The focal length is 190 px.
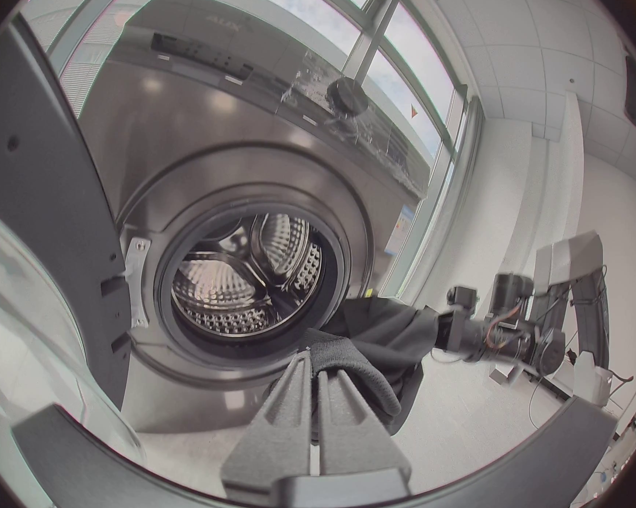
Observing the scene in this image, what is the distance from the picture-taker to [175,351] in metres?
0.24

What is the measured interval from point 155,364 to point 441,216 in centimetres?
239.8

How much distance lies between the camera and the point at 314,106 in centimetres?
20.4

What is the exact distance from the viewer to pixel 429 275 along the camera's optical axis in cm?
207.4

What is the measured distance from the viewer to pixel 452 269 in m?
1.93

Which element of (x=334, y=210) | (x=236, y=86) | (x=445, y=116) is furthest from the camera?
(x=445, y=116)

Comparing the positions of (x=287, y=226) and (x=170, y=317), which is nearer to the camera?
(x=170, y=317)

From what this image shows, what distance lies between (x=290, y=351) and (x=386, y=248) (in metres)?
0.30

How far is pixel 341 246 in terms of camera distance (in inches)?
13.30

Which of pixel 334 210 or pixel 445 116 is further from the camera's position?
pixel 445 116

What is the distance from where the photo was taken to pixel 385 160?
0.30 metres

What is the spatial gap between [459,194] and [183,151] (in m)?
2.49

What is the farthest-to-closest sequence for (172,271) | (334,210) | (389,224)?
(389,224) → (334,210) → (172,271)

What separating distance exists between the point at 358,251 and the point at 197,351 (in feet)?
1.13

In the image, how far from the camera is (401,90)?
1.14m

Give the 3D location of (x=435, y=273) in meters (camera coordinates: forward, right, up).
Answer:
(2.040, 1.392, -0.228)

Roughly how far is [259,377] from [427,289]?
2249 mm

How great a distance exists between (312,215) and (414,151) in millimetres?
276

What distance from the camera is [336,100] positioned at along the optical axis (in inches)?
8.36

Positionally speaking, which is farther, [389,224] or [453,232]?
[453,232]

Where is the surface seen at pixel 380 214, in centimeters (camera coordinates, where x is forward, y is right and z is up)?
(35.7, 12.1, 7.6)

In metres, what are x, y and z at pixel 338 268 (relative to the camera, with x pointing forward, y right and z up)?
(0.352, 0.037, -0.027)

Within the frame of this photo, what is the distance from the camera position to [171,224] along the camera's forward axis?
183 mm
